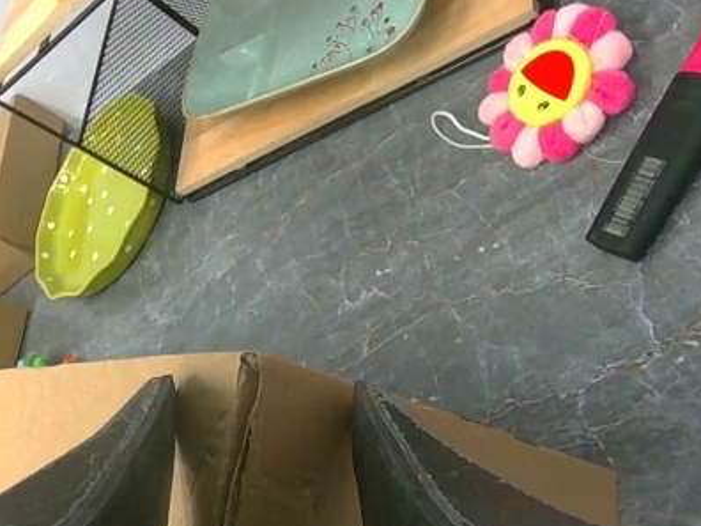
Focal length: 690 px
[request] Please report the distance between the lens and the point at <452, 401>.
a: 12.3 inches
b: 6.6 inches
[reply] a
[request] Camera-to-point at <457, 220> range?
a: 24.4 inches
b: 13.7 inches
[reply] b
[request] Estimate how far from the lens the point at <204, 381> is.
a: 5.3 inches
b: 10.7 inches
[reply] a
[request] does the point at <349, 475> sit further than 2.8 inches away from the lens
a: No
b: Yes
[reply] b
[request] How far away from the viewer does the point at <471, 518> sit?
a: 3.1 inches
b: 6.2 inches
c: 1.5 inches
[reply] a
[request] Which is the more distant of the point at <413, 303> and the point at <85, 477>?
a: the point at <413, 303>
b: the point at <85, 477>
[reply] a
[request] distance from the point at <85, 477> to the point at <452, 401>?
a: 5.6 inches
b: 9.4 inches
[reply] b
